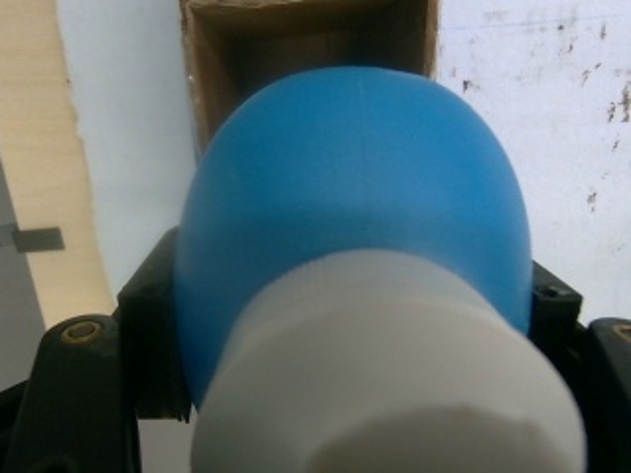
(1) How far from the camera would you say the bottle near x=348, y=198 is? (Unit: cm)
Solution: 8.0 centimeters
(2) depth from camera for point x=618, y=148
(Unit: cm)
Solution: 35.6 centimeters
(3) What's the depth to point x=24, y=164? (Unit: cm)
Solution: 35.5 centimeters
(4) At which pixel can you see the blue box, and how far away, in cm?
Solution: not visible
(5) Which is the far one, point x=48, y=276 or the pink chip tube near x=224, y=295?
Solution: pink chip tube not found
